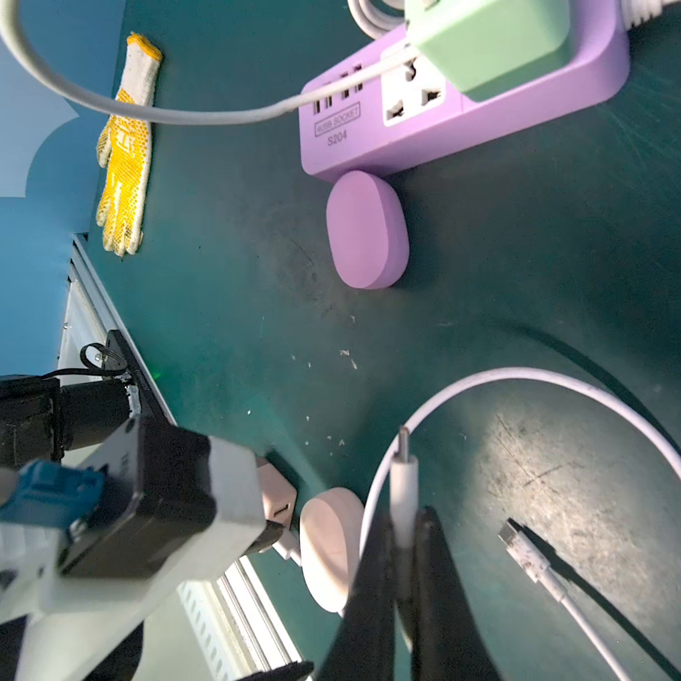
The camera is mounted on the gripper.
camera-to-lilac plastic power strip at (441, 117) distance (centimetres) = 17
depth of the mint-green charger block at (495, 41) (centimetres) = 12
depth of the lilac oval case at (368, 230) (centimetres) = 20
farther item, the white USB-C plug at (403, 489) vs the yellow-dotted white knit glove at (123, 152) = yellow-dotted white knit glove
the lilac oval case at (368, 230) physical width (centimetres) = 5
